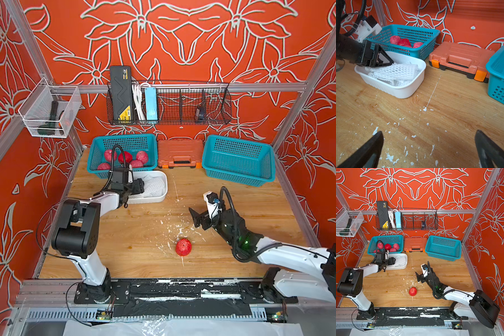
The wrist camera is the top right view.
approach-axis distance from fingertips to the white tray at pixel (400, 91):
17.8 cm.
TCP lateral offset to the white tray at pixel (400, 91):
9.1 cm left.
